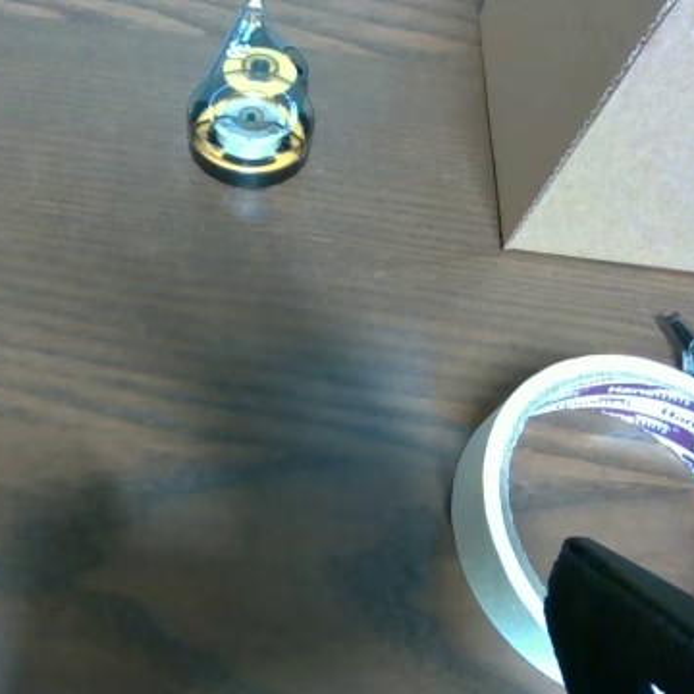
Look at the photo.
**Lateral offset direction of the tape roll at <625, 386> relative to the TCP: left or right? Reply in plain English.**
That's right.

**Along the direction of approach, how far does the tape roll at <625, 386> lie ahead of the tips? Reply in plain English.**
8.8 cm or so.

